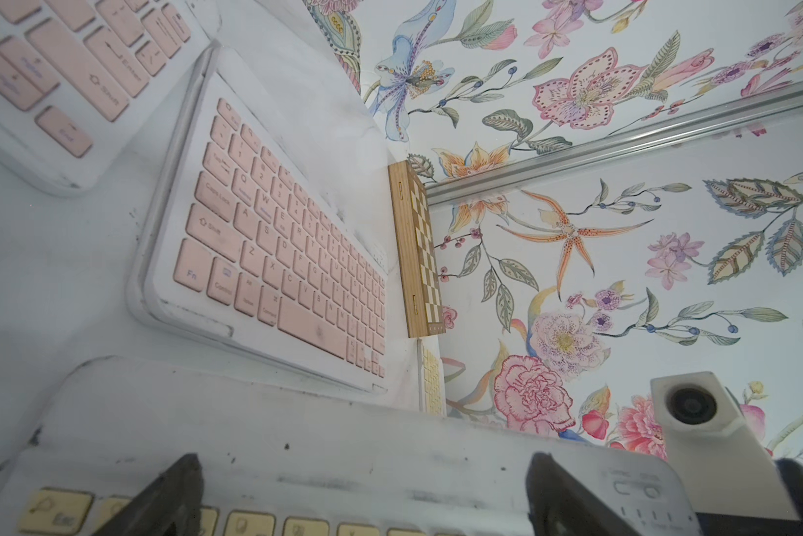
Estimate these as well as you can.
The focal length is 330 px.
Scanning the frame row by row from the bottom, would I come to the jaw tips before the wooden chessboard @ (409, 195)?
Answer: yes
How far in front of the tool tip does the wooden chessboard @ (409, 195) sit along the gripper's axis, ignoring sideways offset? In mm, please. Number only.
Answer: 417
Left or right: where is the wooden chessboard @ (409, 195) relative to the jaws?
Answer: right
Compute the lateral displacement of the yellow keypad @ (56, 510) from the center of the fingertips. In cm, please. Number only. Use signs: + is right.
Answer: -7.5
